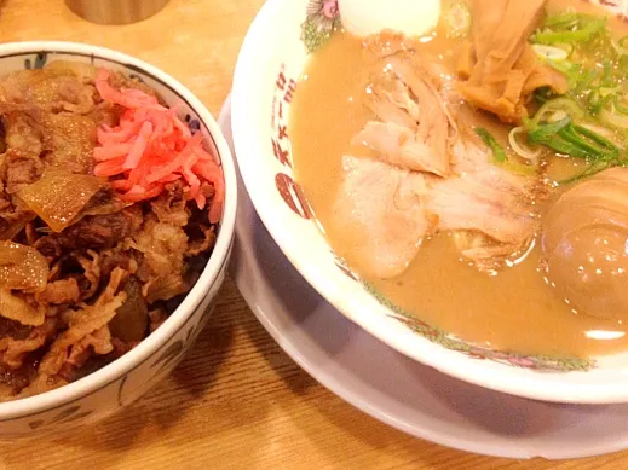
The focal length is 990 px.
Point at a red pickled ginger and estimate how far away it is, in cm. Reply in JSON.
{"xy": [154, 151], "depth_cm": 34.1}
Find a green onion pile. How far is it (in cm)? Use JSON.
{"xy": [593, 92], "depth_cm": 40.7}
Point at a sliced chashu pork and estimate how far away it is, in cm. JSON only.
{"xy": [425, 180], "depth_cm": 38.1}
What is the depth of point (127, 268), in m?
0.33
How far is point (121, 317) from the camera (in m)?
0.32
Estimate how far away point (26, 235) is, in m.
0.32
